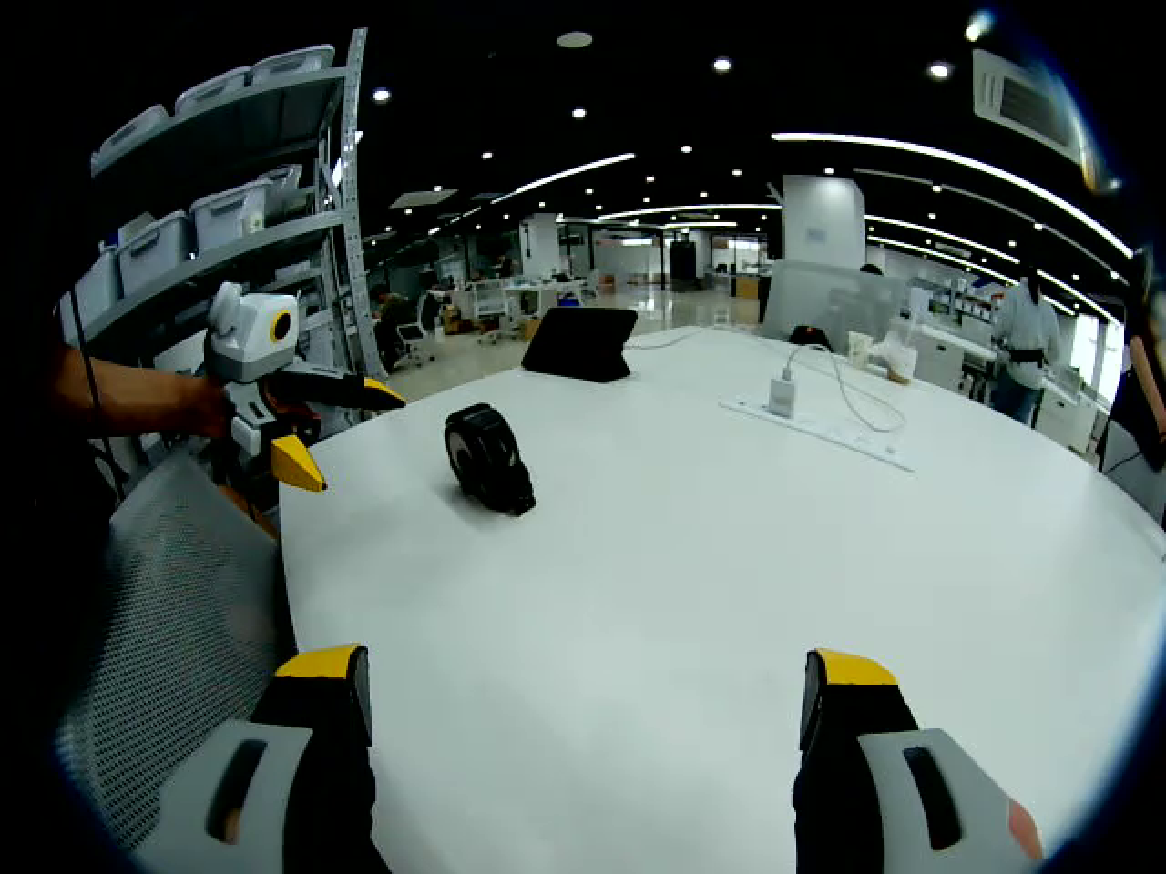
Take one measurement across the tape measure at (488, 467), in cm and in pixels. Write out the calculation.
Physical size ≈ 10.3 cm
Opposite edges: (465, 408), (507, 512)
Size in pixels = √((507 - 465)² + (512 - 408)²) = 112 px
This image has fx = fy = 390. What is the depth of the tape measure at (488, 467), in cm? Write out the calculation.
Depth = focal length × physical size / size in pixels = 390 × 10.3 / 112 = 35.9 cm
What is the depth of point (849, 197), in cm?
355.1
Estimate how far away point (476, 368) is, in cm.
349.9
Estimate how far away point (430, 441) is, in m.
0.495
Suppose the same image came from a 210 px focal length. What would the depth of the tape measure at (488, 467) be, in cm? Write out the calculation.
Depth = focal length × physical size / size in pixels = 210 × 10.3 / 112 = 19.3 cm
